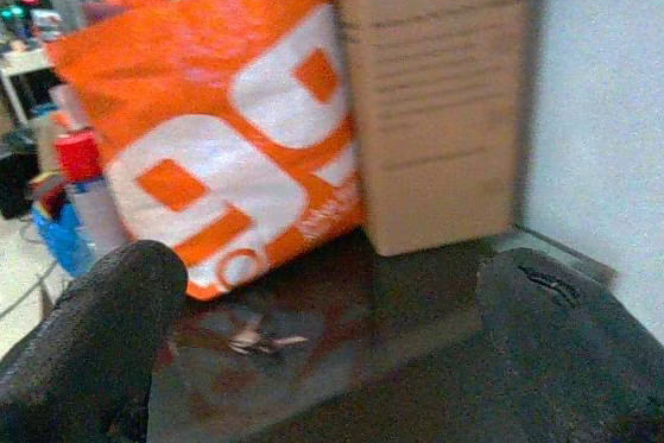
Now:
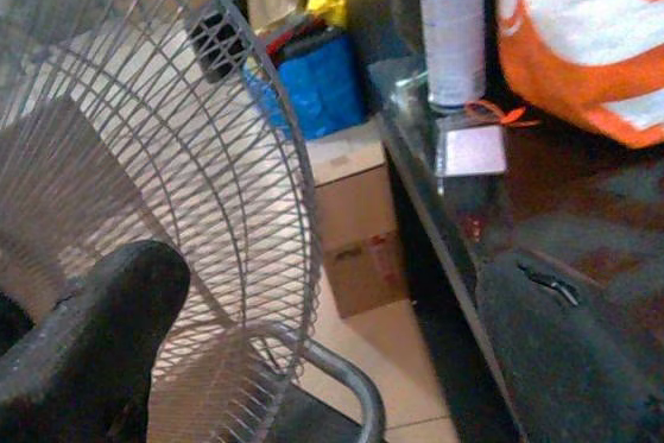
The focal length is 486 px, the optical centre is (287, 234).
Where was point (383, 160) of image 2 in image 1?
hidden
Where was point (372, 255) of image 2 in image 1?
hidden
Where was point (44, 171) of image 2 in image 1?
out of view
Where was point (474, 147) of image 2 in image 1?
hidden
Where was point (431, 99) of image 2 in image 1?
hidden
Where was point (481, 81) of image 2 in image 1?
hidden
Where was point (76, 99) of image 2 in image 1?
out of view
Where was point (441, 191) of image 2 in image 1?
hidden
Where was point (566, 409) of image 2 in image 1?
on the gripper
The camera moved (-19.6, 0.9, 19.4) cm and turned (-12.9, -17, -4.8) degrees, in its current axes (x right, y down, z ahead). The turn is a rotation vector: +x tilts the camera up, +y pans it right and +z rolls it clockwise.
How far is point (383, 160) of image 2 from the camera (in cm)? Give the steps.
Match in image 1: hidden, so can't triangulate
Depth by eye ≈ 96.0 cm
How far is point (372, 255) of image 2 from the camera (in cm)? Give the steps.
Match in image 1: hidden, so can't triangulate
Depth by eye ≈ 93.4 cm
